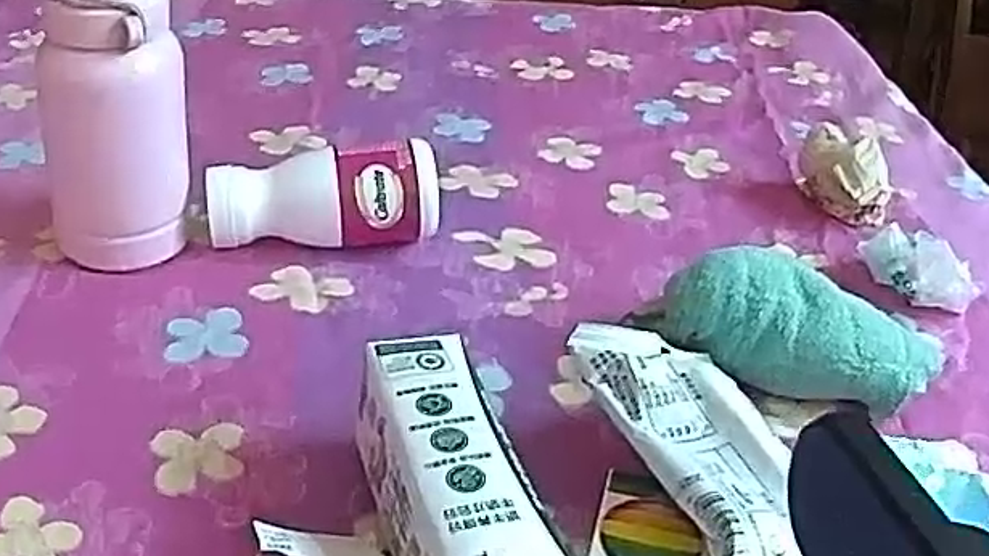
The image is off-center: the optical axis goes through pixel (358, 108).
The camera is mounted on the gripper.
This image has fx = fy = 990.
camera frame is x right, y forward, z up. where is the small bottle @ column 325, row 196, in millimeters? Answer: (-17, 460, -28)
